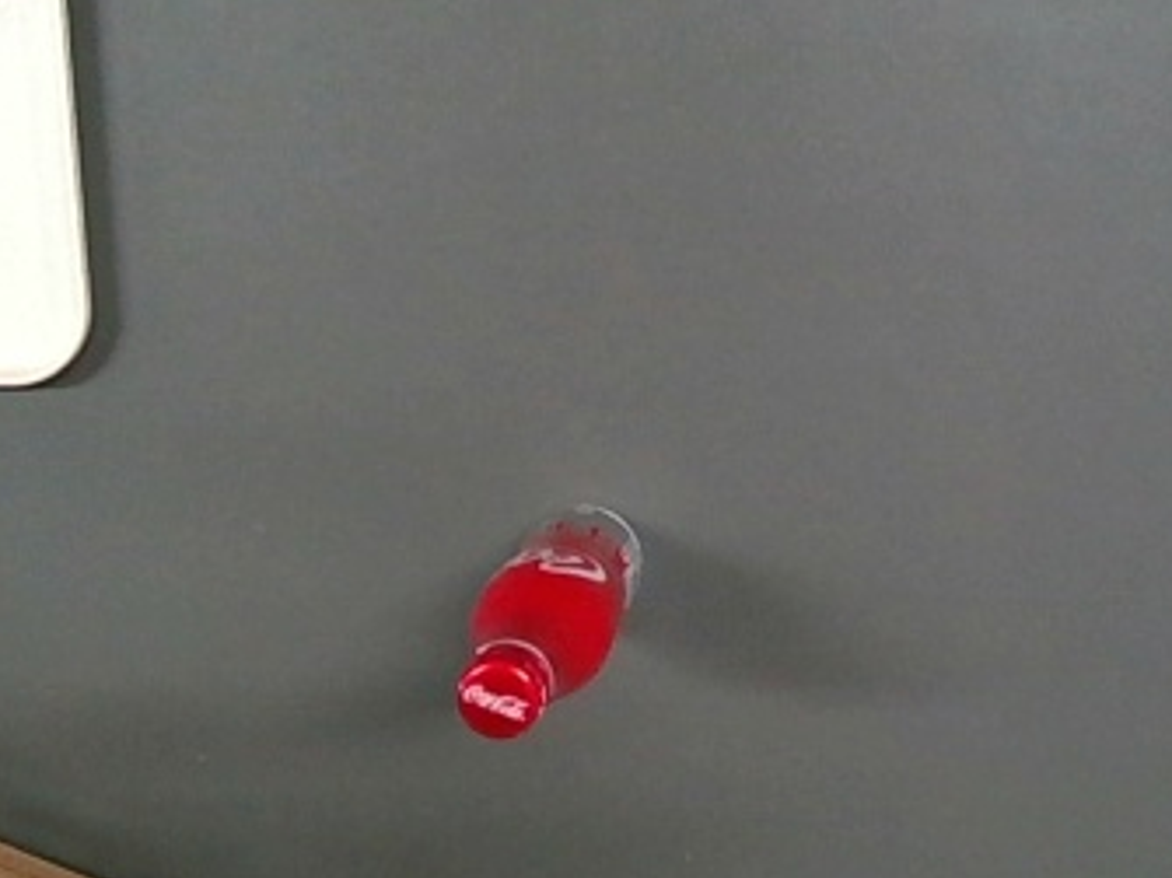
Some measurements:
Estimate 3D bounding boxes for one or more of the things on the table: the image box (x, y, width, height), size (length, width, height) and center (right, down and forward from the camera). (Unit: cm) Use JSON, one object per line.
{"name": "red soda bottle", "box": [455, 507, 185, 231], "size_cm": [5.0, 4.3, 17.1], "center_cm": [-0.8, 6.0, 52.5]}

